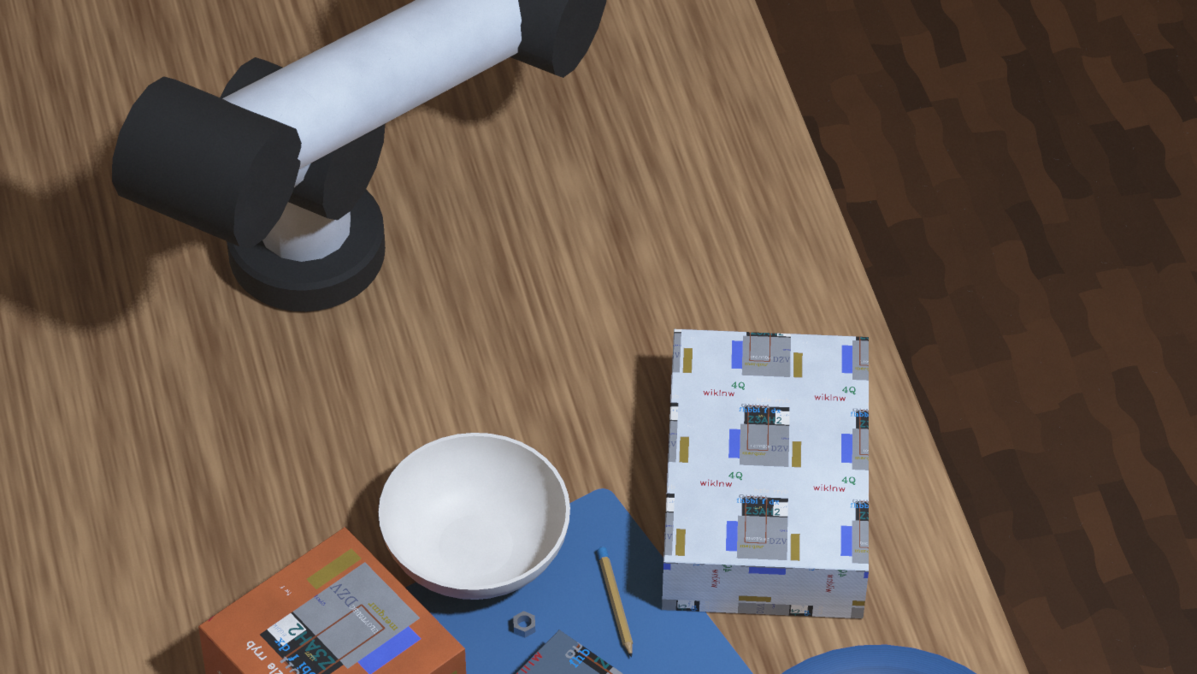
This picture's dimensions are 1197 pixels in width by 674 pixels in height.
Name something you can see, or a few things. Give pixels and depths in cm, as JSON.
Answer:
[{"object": "pencil", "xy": [615, 599], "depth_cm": 258.1}, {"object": "bowl", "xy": [474, 515], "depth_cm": 263.1}]

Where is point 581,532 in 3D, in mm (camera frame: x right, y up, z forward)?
(-13, -149, 2626)

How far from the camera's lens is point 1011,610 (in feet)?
11.375

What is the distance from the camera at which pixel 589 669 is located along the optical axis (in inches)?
99.18

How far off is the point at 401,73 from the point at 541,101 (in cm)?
29.9

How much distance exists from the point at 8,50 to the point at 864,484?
860 mm

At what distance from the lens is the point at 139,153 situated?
251.2 centimetres

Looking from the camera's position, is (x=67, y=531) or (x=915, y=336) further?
(x=915, y=336)

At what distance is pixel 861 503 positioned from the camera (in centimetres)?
256.5

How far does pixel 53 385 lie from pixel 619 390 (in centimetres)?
44.5

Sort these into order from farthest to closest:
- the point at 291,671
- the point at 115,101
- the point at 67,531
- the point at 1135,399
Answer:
the point at 1135,399 > the point at 115,101 > the point at 67,531 > the point at 291,671

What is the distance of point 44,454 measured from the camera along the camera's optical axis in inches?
105.12

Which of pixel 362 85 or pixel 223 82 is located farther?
pixel 223 82

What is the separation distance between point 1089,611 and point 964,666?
37.86 inches

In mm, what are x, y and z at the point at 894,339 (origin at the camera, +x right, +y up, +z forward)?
(316, -3, 3677)

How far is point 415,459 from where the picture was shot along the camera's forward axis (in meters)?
2.611

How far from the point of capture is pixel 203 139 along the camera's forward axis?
98.43 inches

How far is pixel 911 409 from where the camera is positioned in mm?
2702
